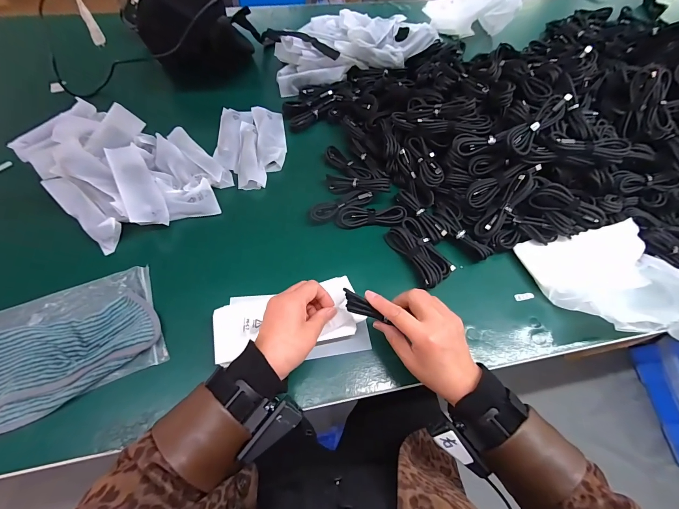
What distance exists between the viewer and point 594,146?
42.7 cm

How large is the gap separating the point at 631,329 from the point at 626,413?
3.392 ft

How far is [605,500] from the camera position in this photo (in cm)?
26.4

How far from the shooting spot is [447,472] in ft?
1.36

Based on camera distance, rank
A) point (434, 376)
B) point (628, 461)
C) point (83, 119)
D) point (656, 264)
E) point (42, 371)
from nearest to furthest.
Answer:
point (434, 376)
point (42, 371)
point (656, 264)
point (83, 119)
point (628, 461)

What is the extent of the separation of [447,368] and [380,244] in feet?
0.77

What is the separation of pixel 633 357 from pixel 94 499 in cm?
157.1

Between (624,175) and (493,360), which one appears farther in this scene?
(624,175)

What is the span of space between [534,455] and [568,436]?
1.21 metres

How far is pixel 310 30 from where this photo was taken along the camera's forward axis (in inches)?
28.10

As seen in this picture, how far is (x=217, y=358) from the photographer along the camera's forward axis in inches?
14.35

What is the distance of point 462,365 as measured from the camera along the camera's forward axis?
0.32 meters

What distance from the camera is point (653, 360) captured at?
3.442 ft

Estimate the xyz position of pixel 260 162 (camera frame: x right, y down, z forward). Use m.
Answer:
(-0.140, -0.163, 0.535)

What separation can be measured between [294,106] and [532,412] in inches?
24.58

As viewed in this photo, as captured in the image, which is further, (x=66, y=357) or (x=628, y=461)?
(x=628, y=461)

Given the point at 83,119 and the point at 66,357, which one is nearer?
the point at 66,357

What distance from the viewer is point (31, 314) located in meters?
0.40

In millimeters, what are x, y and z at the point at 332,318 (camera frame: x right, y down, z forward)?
(-8, 82, 383)

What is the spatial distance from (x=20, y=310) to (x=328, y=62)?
667 mm

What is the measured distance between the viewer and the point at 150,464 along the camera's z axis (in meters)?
0.25

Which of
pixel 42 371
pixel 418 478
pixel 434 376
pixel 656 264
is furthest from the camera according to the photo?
pixel 656 264

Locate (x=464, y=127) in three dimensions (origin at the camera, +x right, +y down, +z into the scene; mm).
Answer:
(200, -204, 484)
